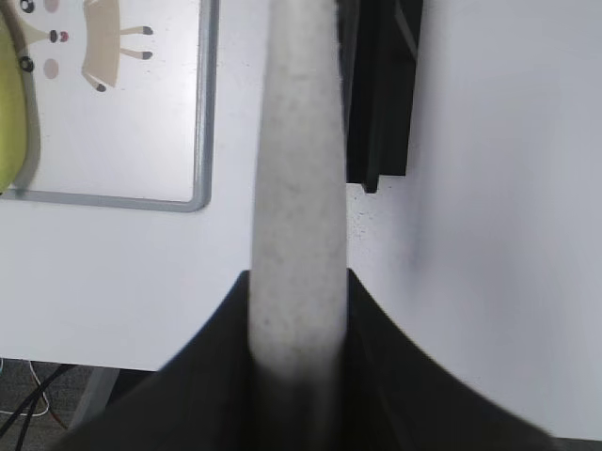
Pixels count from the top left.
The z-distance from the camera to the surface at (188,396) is 6.7 cm.
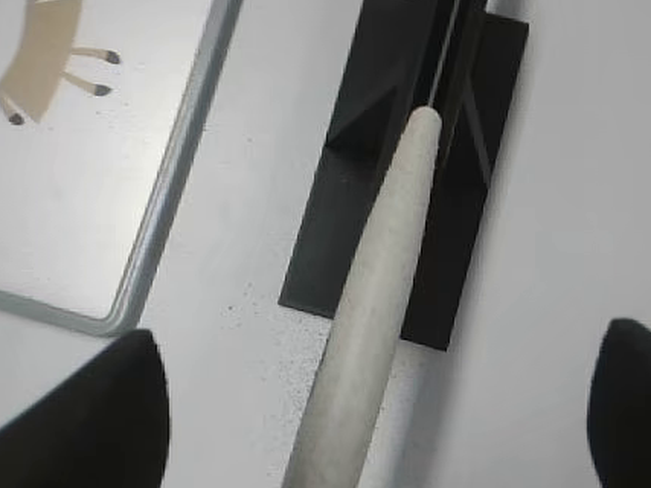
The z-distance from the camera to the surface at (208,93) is 34.4 cm.
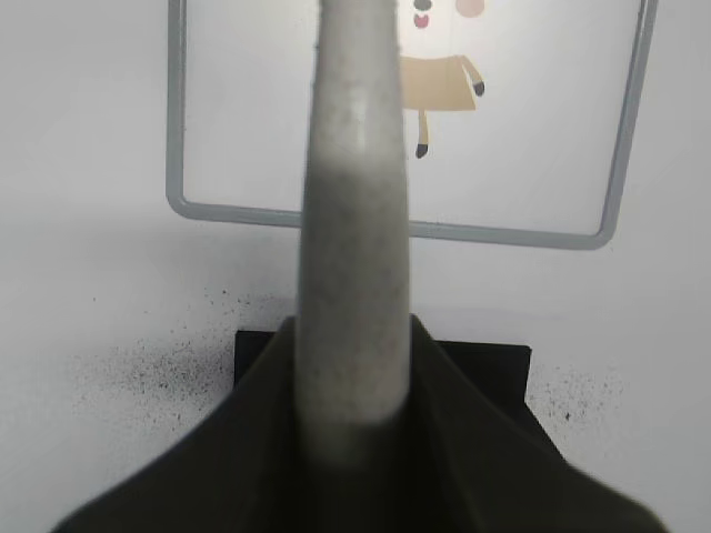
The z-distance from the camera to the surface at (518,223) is 27.3 cm.
